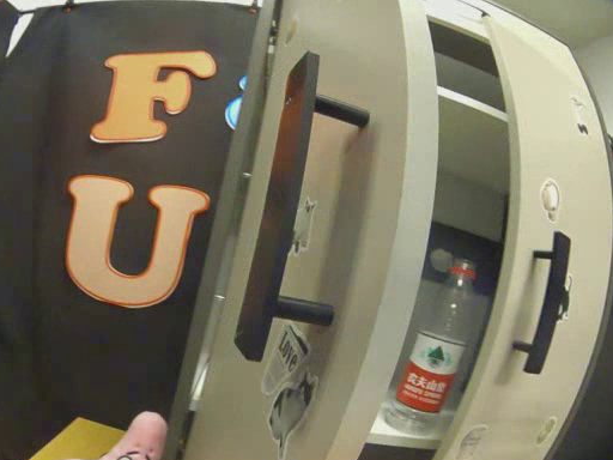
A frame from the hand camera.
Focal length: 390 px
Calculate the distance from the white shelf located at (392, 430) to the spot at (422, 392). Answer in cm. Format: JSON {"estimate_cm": 6.4}
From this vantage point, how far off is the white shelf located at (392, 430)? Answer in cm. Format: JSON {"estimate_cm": 40.9}
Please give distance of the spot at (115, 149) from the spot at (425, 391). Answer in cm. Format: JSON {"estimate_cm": 79.8}
